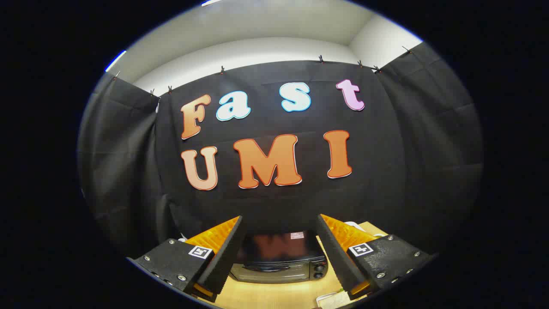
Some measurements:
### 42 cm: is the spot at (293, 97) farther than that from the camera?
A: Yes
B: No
A

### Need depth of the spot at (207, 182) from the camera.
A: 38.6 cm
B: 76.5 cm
B

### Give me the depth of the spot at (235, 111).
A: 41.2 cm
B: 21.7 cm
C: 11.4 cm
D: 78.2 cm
D

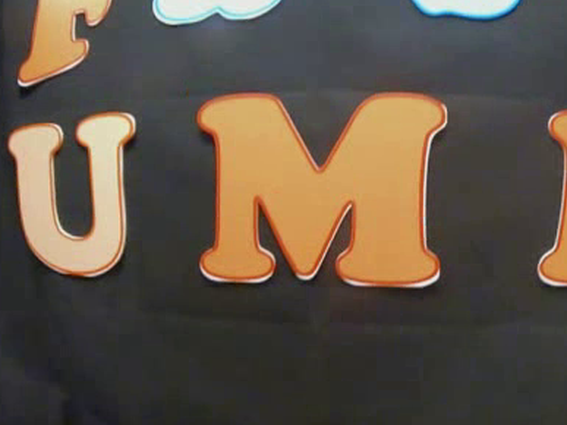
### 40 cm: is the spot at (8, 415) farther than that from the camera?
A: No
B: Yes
B

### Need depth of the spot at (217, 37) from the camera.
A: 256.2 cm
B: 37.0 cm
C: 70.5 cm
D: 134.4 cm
C

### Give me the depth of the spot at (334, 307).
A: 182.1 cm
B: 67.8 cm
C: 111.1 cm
B

